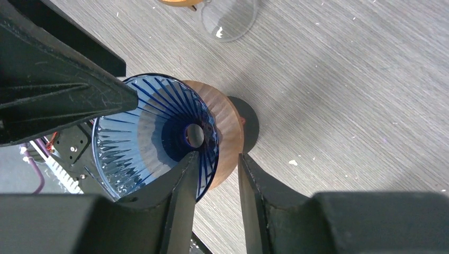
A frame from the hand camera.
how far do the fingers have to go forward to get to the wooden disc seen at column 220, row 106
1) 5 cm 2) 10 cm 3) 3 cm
1) 5 cm
